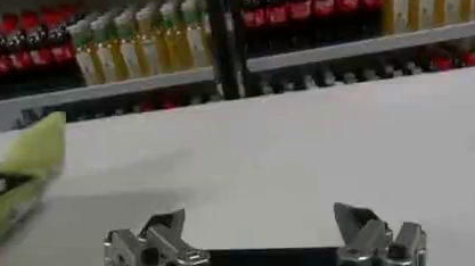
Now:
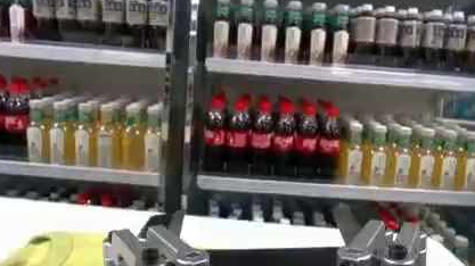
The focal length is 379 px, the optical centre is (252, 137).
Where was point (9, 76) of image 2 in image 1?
[38, 9]
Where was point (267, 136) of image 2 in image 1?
[306, 4]
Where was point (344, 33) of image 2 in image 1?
out of view
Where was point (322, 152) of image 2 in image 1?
[366, 7]
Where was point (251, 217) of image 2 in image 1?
[304, 87]
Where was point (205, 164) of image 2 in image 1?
[251, 47]
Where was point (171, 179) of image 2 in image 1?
[221, 69]
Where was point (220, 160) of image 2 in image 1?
[265, 40]
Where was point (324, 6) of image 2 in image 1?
out of view
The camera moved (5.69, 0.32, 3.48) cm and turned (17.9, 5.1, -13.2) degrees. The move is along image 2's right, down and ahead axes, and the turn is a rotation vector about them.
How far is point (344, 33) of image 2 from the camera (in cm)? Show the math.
Same point in image 1: out of view, so can't triangulate
Estimated depth ≈ 115.4 cm
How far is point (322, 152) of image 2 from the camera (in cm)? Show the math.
Same point in image 1: (366, 7)
Lens distortion: small
Without the rotation = (366, 7) rotated by (-17.9, -5.1, 13.2) degrees = (338, 154)
Disparity in x = 338 - 322 = 16 px
Pixels from centre = 338 - 252 = 86 px
Depth = (focal length · move right - pixels from centre · move ahead) / disparity = (379 · 5.69 - 86 · 3.48) / 16 = (2156.51 - 299.28) / 16 = 1857.23 / 16 = 116.1 cm
